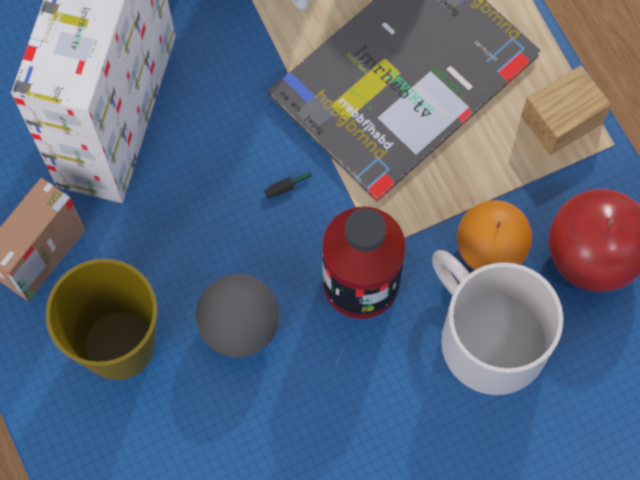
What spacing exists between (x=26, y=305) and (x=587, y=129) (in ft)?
1.614

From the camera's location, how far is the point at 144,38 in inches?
46.21

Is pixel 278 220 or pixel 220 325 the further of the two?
pixel 278 220

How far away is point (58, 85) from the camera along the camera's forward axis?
1060mm

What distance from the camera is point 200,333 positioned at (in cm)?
116.1

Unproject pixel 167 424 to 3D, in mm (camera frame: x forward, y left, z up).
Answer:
(1177, 122, -148)

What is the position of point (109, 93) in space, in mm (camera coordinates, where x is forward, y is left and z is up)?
(1104, 158, 110)

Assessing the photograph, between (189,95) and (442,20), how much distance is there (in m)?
0.229

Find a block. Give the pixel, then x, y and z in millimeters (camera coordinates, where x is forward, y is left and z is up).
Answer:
(565, 110), at (1220, -204, 107)

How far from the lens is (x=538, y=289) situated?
1154 millimetres

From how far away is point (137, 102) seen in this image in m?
1.203

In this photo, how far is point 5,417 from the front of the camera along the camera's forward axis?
1179mm

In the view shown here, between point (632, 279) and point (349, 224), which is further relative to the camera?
point (632, 279)

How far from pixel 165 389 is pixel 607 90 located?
0.967 meters

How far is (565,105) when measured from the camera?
48.08 inches

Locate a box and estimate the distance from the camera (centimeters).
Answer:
[37,238], 114.5 centimeters

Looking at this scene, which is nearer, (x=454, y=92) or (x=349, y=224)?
(x=349, y=224)

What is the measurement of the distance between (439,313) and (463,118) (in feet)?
0.560

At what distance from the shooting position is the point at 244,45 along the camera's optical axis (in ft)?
4.214
